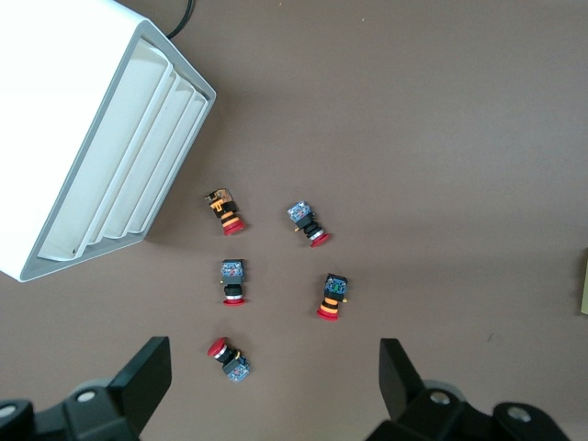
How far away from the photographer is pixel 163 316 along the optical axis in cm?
64.1

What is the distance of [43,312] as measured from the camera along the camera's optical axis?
0.640 meters

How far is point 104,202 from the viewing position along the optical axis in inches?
16.55

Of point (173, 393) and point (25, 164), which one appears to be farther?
point (173, 393)

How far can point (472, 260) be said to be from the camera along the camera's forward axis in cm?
62.7

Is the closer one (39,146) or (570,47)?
(39,146)

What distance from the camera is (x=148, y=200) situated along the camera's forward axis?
56.5cm

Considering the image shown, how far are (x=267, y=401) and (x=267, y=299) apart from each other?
0.198 metres

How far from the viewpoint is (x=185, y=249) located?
2.057 ft

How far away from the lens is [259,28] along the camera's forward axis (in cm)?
58.6

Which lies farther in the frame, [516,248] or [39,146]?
[516,248]

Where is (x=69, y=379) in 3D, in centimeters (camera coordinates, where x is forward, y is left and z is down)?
(65.4, 42.2, 28.8)

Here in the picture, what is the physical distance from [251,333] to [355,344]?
0.621 feet

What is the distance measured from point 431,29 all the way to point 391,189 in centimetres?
27.1

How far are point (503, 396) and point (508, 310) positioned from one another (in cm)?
16.6

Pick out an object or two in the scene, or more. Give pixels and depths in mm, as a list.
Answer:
- red-capped button (230, 357): 635 mm

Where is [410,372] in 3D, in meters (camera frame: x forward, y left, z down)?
(0.120, -0.038, 0.050)

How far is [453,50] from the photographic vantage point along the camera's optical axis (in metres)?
0.589
